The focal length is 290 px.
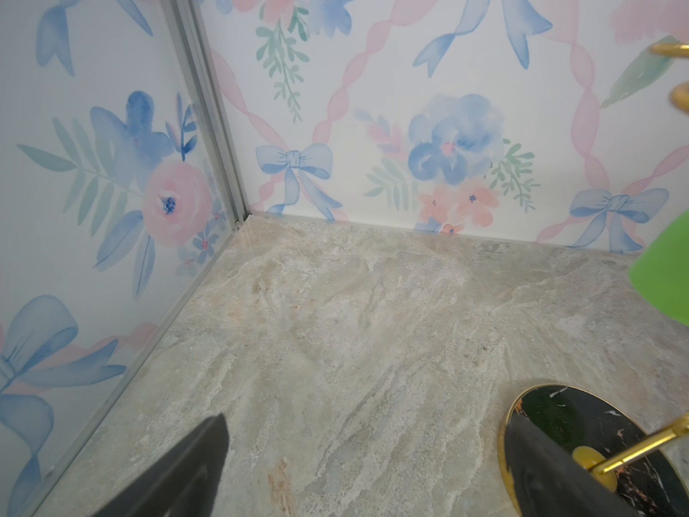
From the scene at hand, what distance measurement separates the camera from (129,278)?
398 mm

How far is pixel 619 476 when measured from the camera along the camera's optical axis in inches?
9.41

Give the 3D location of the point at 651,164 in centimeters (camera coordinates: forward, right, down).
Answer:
(42.4, 48.4, -13.8)

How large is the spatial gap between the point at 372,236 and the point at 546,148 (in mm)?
311

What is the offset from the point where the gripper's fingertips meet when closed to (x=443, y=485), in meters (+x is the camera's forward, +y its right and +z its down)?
(0.165, 0.086, 0.144)

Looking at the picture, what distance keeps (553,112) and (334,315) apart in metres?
0.43

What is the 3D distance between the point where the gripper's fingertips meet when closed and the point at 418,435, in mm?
240

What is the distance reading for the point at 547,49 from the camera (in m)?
0.38

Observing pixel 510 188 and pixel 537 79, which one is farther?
pixel 510 188

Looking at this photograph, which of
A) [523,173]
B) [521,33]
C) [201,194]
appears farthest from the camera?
[201,194]

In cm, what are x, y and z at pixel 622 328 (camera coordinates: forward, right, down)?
(37.4, 38.8, 9.2)

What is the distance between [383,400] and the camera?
31.6 cm

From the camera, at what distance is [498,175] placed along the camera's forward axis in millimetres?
481

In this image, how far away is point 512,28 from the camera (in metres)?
0.37

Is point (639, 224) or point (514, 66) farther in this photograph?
point (639, 224)

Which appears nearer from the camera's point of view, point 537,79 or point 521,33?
point 521,33

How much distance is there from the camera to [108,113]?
354mm

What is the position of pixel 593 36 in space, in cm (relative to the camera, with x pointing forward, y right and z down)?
(35.8, 32.2, -26.8)

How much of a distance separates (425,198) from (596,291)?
304mm

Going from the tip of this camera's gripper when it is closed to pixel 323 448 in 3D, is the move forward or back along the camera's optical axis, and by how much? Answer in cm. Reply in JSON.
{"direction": "forward", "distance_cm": 19.2}

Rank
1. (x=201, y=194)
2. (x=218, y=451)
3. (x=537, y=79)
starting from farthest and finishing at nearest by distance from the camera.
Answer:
(x=201, y=194) → (x=537, y=79) → (x=218, y=451)

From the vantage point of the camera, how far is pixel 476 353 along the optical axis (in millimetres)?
353

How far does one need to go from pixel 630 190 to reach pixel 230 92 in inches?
26.60

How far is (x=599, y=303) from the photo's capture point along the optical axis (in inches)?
15.98

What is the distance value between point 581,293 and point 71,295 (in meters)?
0.66

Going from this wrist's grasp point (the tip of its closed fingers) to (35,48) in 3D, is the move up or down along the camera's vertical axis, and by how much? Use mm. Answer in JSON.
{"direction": "up", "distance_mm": 226}

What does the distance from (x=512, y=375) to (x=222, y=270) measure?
1.413 feet
